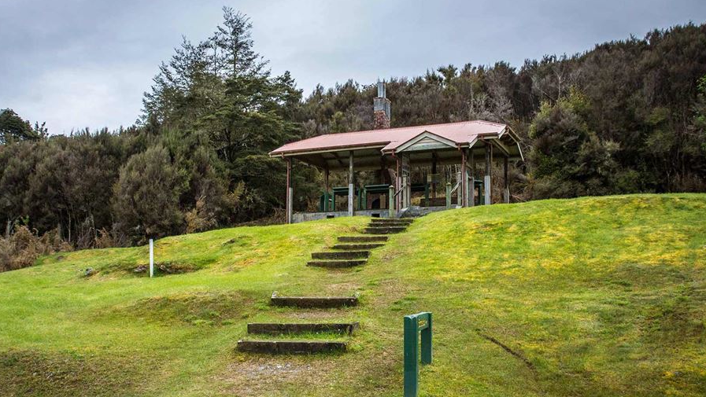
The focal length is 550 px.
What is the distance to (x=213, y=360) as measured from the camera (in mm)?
7292

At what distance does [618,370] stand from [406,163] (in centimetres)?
1773

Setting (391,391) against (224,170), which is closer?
(391,391)

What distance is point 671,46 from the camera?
34632 millimetres

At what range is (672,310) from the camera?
770cm

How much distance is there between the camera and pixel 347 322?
790 centimetres

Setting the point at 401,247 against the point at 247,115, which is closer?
the point at 401,247

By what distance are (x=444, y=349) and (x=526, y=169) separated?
3083cm

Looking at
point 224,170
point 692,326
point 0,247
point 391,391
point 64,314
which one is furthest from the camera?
point 224,170

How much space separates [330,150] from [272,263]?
11089 millimetres

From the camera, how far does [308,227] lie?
1758 centimetres

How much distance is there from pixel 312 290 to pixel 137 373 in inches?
158

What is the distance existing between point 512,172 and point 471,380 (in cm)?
3015

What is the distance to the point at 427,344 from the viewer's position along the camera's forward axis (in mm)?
6473

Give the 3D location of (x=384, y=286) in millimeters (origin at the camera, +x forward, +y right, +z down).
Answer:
(10522, 603, 1695)

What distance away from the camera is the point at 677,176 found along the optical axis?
2770cm

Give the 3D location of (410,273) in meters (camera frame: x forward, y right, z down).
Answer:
(11.46, 1.20, 1.56)

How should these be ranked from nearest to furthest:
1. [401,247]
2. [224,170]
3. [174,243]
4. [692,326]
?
[692,326] < [401,247] < [174,243] < [224,170]

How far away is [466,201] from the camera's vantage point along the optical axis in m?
22.2

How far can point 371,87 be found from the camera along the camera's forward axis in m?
50.6

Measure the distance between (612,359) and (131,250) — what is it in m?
17.3

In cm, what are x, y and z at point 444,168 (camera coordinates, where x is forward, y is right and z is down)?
(3892, 645, -211)
